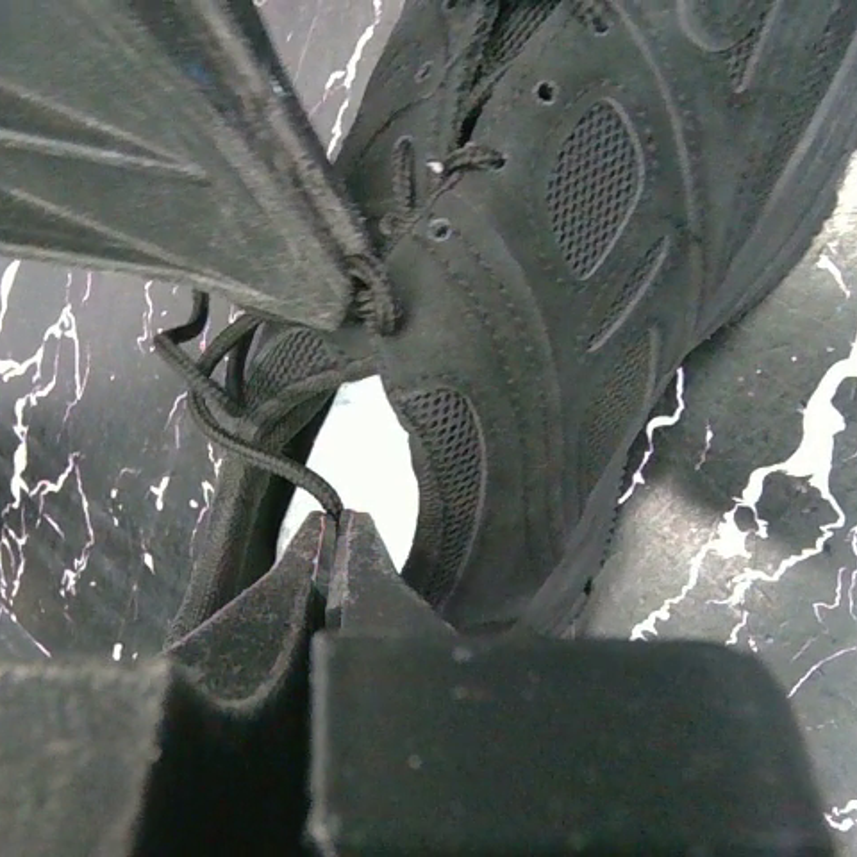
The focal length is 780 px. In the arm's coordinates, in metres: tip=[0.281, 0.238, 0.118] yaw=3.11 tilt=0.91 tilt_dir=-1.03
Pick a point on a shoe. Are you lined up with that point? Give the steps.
Shoe: at (600, 143)
Where the gripper would land if lowered vertically: (541, 452)
Gap right in the picture ≈ 0.040 m
Gap up in the picture ≈ 0.071 m
Picture right, in the arm's axes = (cos(yaw), sin(yaw)) = (cos(3.11), sin(3.11)) = (-1.000, 0.032)
Picture up, in the arm's axes = (-sin(yaw), cos(yaw)) = (-0.032, -1.000)
Move = gap right · picture right + gap up · picture up = 0.040 · (-1.000, 0.032) + 0.071 · (-0.032, -1.000) = (-0.042, -0.070) m
Target = tip + move = (0.281, 0.238) + (-0.042, -0.070) = (0.239, 0.168) m
Length of the move = √((-0.042)² + (-0.070)²) = 0.082 m
Lined up (within 0.02 m)? 0.082 ≥ 0.02, so no
